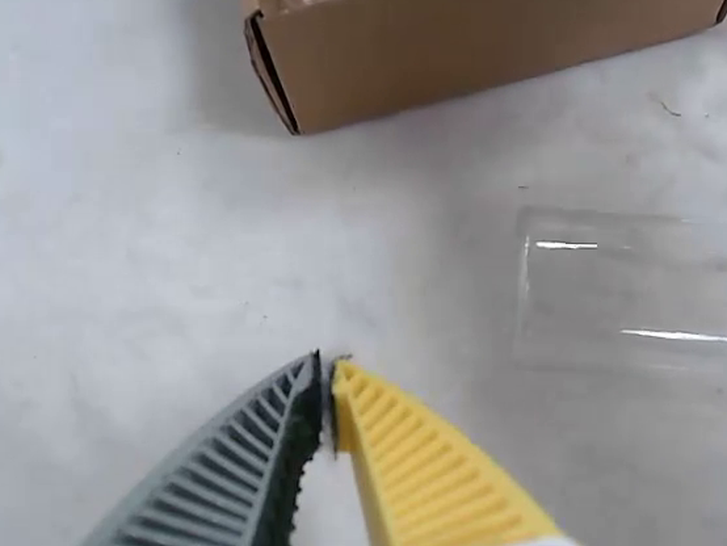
In this picture, how far from the camera is pixel 450,311?
Answer: 16.7 cm
Taking pixel 675,436 as the closer one, how much farther is pixel 327,57?
Answer: 2.8 cm
How far away does pixel 151,247 sit from the point where this was shot?
Answer: 19.4 cm
Distance, pixel 72,412 to pixel 151,247?
Answer: 5.5 cm
Report the depth value at pixel 486,529.
Answer: 8.6 cm
For this image, determine the depth of pixel 64,75.
Answer: 23.4 cm
